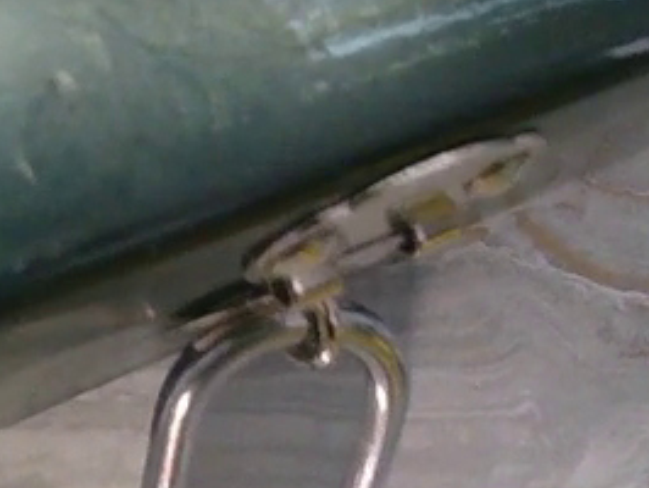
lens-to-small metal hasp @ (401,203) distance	6.2 centimetres
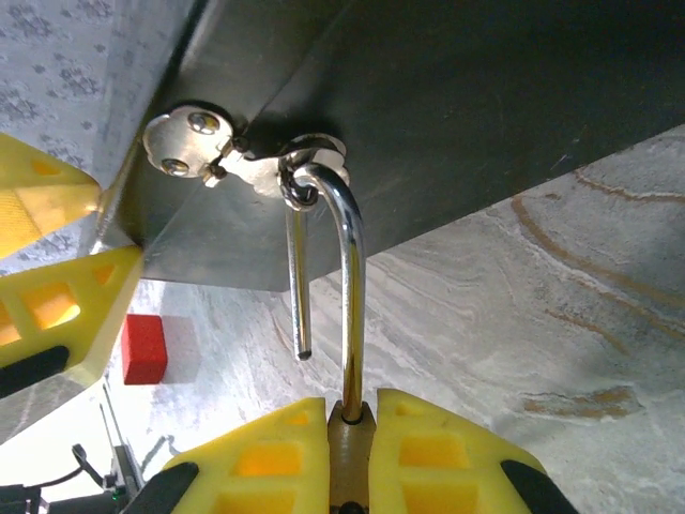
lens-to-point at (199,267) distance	13.6 centimetres
